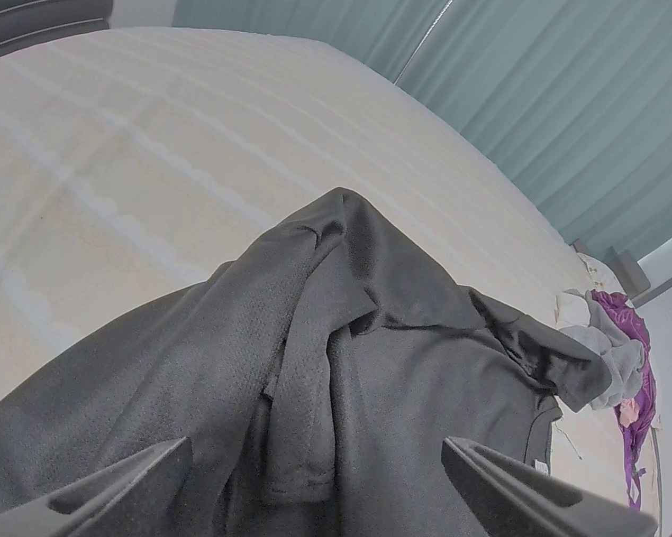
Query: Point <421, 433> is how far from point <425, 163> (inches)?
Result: 18.4 inches.
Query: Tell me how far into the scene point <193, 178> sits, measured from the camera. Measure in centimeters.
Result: 20.3 centimeters.
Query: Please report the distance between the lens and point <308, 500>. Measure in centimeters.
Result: 10.1 centimeters.
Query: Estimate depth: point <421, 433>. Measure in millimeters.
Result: 156 millimeters.
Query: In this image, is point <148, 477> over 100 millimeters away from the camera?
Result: No.
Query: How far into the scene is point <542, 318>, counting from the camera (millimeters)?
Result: 386 millimeters.
